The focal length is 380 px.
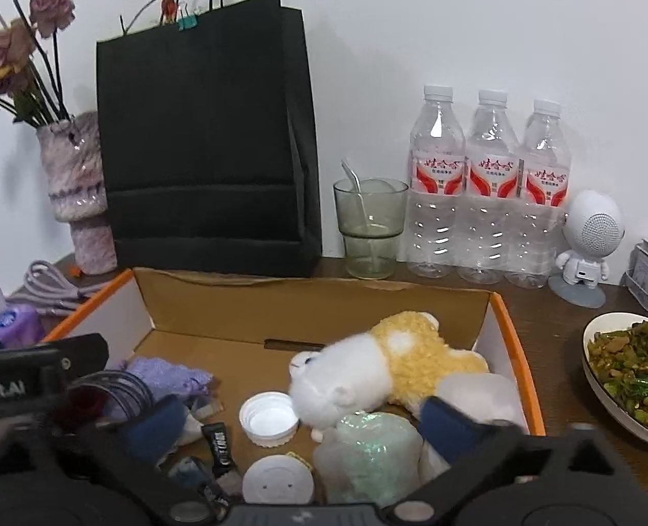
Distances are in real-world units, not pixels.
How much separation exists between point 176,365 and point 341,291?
0.15m

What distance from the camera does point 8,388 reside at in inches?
3.75

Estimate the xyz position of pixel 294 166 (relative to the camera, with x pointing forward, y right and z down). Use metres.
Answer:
(0.367, -0.028, -0.095)

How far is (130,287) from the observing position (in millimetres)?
333

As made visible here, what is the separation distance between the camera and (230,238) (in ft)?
1.37

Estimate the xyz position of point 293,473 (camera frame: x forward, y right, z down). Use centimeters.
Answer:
(19.0, -1.6, 11.7)

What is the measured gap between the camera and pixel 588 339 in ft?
0.93

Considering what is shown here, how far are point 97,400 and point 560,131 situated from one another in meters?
0.52

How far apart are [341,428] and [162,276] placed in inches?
8.93

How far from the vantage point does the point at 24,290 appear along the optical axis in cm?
49.0

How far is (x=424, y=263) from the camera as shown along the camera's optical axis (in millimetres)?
462

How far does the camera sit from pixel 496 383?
168 mm

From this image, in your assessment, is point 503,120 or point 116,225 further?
point 116,225

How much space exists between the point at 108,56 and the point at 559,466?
1.696ft

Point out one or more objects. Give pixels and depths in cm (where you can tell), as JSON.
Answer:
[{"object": "plush toy", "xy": [380, 371], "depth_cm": 23.8}, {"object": "glass", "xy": [369, 232]}, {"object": "shimmering pouch", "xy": [369, 453], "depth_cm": 17.2}, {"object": "black paper bag", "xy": [200, 145], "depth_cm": 38.3}, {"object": "white cap", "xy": [269, 420], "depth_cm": 23.9}, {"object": "white round disc", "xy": [278, 479], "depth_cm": 18.7}]

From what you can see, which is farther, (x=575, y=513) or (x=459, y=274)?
(x=459, y=274)

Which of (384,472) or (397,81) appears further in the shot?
(397,81)

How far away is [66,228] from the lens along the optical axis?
2.055 feet
